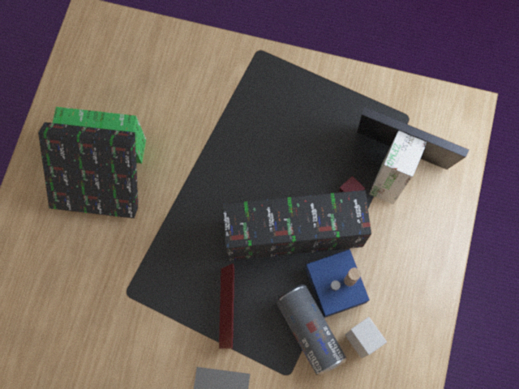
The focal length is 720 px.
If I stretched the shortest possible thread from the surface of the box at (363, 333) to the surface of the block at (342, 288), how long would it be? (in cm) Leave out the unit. 2.6
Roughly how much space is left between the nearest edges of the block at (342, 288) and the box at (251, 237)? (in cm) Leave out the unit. 0.8
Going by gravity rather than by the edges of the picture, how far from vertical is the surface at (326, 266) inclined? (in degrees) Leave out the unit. 90
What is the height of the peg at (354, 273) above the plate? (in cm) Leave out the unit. 6.0
